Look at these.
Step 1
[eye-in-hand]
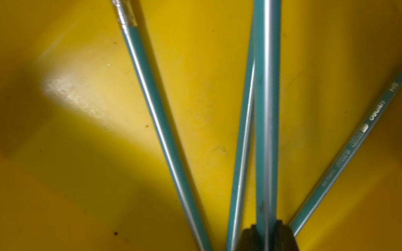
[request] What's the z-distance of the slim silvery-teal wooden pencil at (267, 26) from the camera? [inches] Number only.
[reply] 2.4
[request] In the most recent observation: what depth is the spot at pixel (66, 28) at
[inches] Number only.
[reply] 5.0
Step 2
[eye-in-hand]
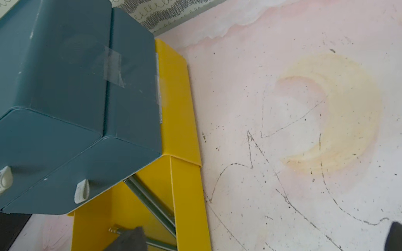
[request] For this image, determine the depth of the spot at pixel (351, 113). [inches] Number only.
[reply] 10.8
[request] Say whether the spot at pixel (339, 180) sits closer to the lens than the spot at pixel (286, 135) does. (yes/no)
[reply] yes
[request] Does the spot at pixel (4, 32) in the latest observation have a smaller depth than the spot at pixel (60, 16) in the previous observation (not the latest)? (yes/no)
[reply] no
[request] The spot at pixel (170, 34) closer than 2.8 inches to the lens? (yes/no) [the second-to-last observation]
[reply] no
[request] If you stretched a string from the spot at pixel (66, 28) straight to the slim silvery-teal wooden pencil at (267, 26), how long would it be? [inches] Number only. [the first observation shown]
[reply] 3.9
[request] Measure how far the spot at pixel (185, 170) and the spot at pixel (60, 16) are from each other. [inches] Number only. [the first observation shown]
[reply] 3.4
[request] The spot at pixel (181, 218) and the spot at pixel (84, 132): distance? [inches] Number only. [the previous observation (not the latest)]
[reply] 2.5
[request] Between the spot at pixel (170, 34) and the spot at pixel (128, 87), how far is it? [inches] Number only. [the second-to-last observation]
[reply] 1.2
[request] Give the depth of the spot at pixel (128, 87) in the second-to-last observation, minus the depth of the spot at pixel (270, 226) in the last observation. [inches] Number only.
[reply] -6.6
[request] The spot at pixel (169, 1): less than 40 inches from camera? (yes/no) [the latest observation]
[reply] yes
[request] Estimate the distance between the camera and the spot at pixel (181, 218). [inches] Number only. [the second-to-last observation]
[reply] 6.1
